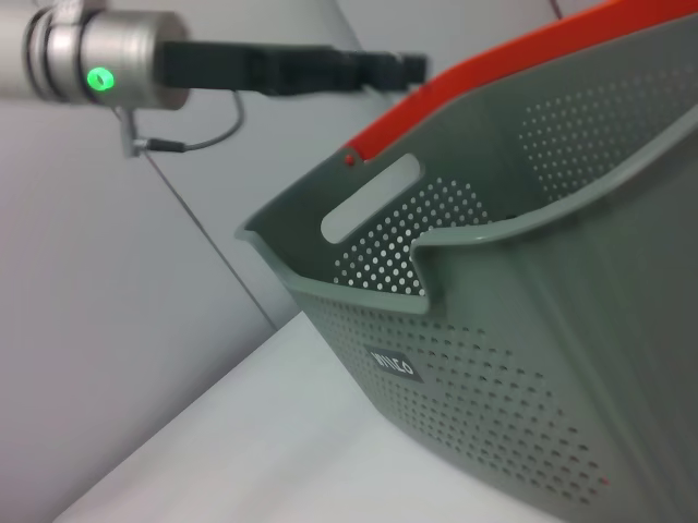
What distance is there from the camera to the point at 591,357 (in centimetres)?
24.0

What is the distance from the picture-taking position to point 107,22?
0.386 m

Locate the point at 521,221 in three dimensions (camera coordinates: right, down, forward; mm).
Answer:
(54, -14, 214)

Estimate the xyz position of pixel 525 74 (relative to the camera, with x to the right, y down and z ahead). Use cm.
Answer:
(13.1, -14.7, 51.4)

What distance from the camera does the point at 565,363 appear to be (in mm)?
250

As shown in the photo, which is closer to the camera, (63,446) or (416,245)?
(416,245)

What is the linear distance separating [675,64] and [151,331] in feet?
2.156

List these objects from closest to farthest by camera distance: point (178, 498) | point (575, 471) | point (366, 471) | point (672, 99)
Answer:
point (575, 471)
point (672, 99)
point (366, 471)
point (178, 498)

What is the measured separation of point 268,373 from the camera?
0.769 metres

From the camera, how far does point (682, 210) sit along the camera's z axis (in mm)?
224

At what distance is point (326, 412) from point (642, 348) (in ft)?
1.352

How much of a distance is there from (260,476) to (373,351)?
245 mm

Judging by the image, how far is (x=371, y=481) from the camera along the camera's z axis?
48.6 centimetres

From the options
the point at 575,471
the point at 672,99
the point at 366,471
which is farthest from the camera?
the point at 366,471

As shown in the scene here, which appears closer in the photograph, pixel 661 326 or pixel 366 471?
pixel 661 326

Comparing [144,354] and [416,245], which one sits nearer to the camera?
[416,245]

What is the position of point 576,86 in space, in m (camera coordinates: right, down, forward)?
(0.159, -0.129, 0.481)

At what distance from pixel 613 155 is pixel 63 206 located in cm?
60.7

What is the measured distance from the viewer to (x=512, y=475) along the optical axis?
35.6 cm

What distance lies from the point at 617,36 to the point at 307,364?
1.483 ft

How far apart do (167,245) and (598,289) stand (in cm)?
69.4

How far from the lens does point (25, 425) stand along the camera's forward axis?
0.771 m

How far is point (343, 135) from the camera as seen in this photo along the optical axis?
0.936 meters
